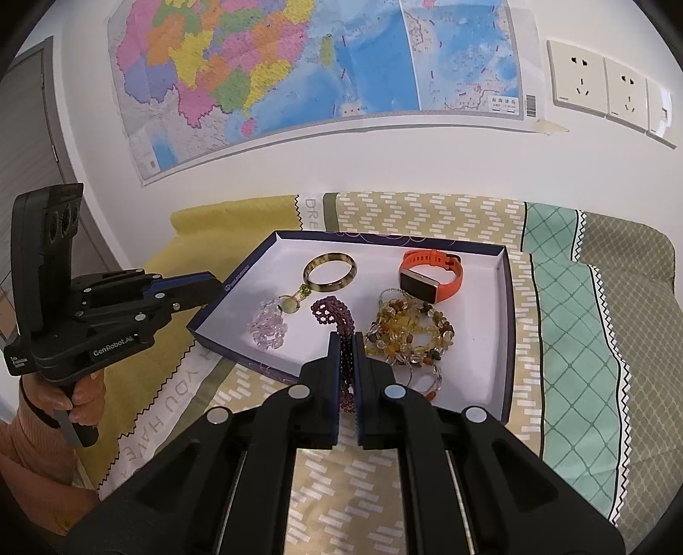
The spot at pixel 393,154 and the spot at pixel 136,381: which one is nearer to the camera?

the spot at pixel 136,381

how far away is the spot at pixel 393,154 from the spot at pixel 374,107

2.8 in

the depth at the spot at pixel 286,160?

15.5 in

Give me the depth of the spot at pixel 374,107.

11.5 in

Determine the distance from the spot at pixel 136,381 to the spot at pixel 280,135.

16.1 in

